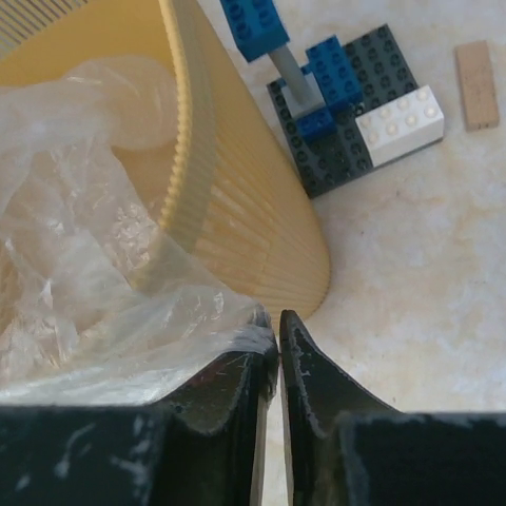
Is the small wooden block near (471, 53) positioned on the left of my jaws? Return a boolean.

false

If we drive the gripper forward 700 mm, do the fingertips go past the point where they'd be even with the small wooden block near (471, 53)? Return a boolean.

true

